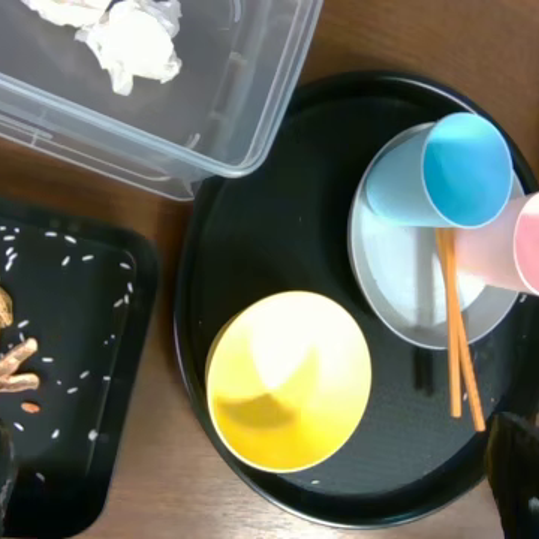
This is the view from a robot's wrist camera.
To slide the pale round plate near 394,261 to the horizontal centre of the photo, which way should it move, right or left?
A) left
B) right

A)

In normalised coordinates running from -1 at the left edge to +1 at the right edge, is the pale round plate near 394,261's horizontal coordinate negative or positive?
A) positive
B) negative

A)

